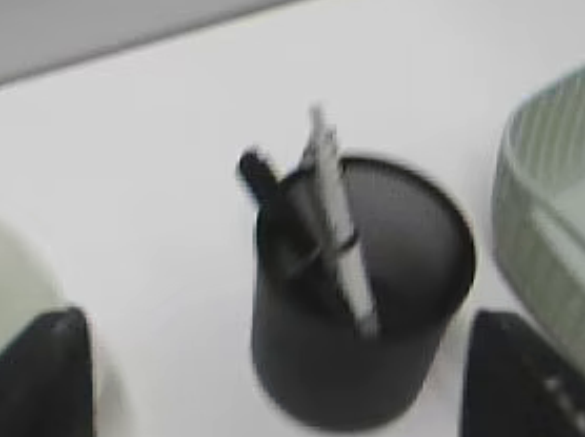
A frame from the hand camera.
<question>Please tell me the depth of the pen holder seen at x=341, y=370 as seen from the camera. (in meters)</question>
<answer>0.375</answer>
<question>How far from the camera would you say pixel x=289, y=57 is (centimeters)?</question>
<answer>55.4</answer>
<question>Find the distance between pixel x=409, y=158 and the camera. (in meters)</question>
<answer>0.525</answer>
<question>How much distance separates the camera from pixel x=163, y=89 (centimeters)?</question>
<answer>53.6</answer>
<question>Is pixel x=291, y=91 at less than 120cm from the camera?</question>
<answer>Yep</answer>
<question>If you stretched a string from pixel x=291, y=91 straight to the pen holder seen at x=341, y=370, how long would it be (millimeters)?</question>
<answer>206</answer>
